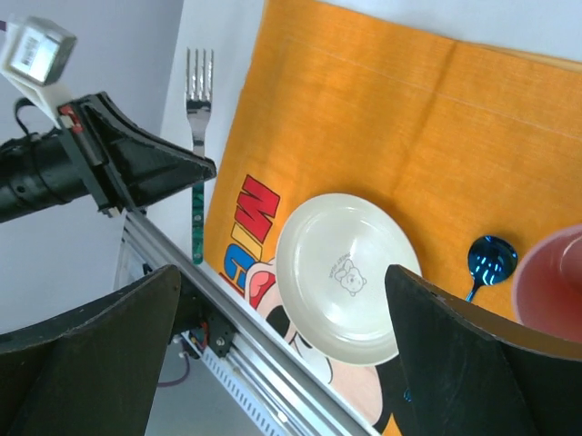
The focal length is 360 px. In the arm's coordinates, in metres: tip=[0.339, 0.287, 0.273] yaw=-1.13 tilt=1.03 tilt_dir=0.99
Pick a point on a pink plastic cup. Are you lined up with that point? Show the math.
Pink plastic cup: at (546, 294)
Going straight down, the gripper lands at: (454, 232)
Error right in the image ≈ 0.080 m
Error up in the image ≈ -0.032 m
Image right, in the arm's axes = (cos(yaw), sin(yaw)) = (cos(-1.13), sin(-1.13)) = (0.427, -0.904)
Image up, in the arm's axes = (-sin(yaw), cos(yaw)) = (0.904, 0.427)
Move = error right × image right + error up × image up = 0.080 × (0.427, -0.904) + (-0.032) × (0.904, 0.427) = (0.005, -0.086) m
New position = tip + move = (0.339, 0.287) + (0.005, -0.086) = (0.344, 0.201) m
Distance to move = √(0.005² + (-0.086)²) = 0.086 m
Lined up (within 0.02 m)? 0.086 ≥ 0.02, so no
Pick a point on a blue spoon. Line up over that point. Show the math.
Blue spoon: at (492, 254)
Going straight down, the gripper lands at: (454, 232)
Error right in the image ≈ 0.037 m
Error up in the image ≈ -0.016 m
Image right, in the arm's axes = (cos(yaw), sin(yaw)) = (cos(-1.13), sin(-1.13)) = (0.427, -0.904)
Image up, in the arm's axes = (-sin(yaw), cos(yaw)) = (0.904, 0.427)
Move = error right × image right + error up × image up = 0.037 × (0.427, -0.904) + (-0.016) × (0.904, 0.427) = (0.001, -0.040) m
New position = tip + move = (0.339, 0.287) + (0.001, -0.040) = (0.340, 0.247) m
Distance to move = √(0.001² + (-0.040)²) = 0.040 m
Already lined up (within 0.02 m)? 0.040 ≥ 0.02, so no
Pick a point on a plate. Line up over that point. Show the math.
Plate: at (338, 244)
Going straight down, the gripper lands at: (454, 232)
Error right in the image ≈ -0.131 m
Error up in the image ≈ -0.023 m
Image right, in the arm's axes = (cos(yaw), sin(yaw)) = (cos(-1.13), sin(-1.13)) = (0.427, -0.904)
Image up, in the arm's axes = (-sin(yaw), cos(yaw)) = (0.904, 0.427)
Move = error right × image right + error up × image up = -0.131 × (0.427, -0.904) + (-0.023) × (0.904, 0.427) = (-0.077, 0.109) m
New position = tip + move = (0.339, 0.287) + (-0.077, 0.109) = (0.262, 0.396) m
Distance to move = √((-0.077)² + 0.109²) = 0.133 m
Already lined up (within 0.02 m)? 0.133 ≥ 0.02, so no
